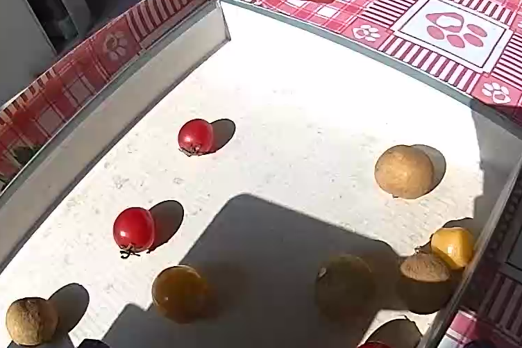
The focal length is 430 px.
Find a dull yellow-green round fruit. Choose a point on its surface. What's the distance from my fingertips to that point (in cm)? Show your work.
Where the fingertips would meet: at (288, 341), depth ≈ 12.9 cm
Dull yellow-green round fruit: at (425, 284), depth ≈ 16.4 cm
Ahead = object depth − fingertip depth = 16.4 − 12.9 = 3.5 cm
Right of the fingertips ≈ 5.5 cm
Down from the fingertips ≈ -1.2 cm
Distance = √(ahead² + right² + down²) = √(3.5² + 5.5² + (-1.2)²) = 6.6 cm
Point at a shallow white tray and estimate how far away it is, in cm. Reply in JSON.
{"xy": [286, 196], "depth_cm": 21.1}
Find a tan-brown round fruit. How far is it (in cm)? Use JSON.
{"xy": [31, 319], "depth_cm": 16.8}
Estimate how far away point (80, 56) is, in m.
0.221
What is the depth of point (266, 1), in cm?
29.2
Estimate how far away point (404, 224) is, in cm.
19.9
